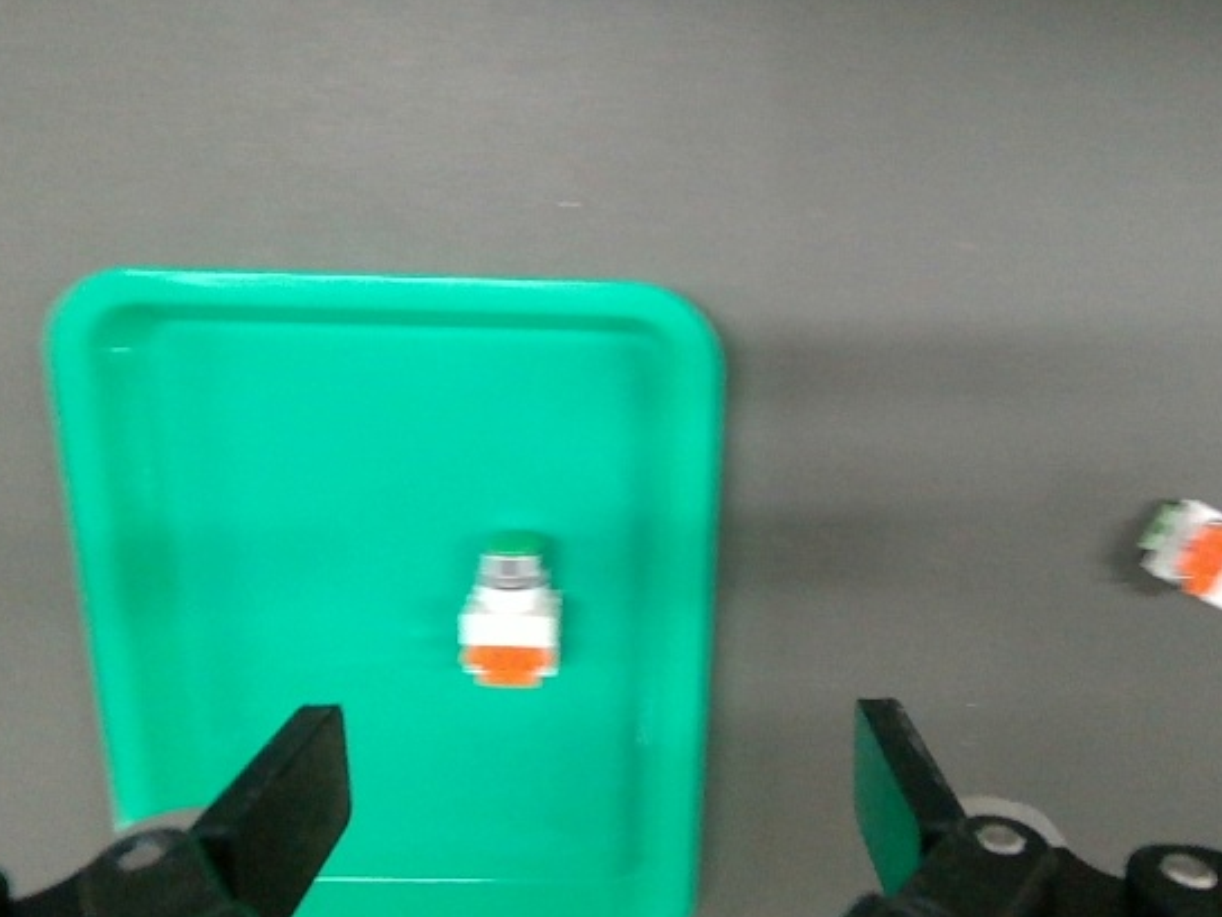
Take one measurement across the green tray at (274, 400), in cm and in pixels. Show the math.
Physical size ≈ 26.8 cm
Opposite edges: (81, 610), (710, 627)
Apparent size = √((710 - 81)² + (627 - 610)²) = 629 px
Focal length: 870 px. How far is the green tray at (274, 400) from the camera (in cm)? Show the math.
Distance from the camera = focal length × physical size / apparent size = 870 × 26.8 / 629 = 37.1 cm
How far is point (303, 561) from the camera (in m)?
0.39
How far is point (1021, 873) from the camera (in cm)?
9.8
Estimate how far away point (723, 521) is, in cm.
39.6
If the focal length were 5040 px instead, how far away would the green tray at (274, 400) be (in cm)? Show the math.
Distance from the camera = focal length × physical size / apparent size = 5040 × 26.8 / 629 = 214.7 cm
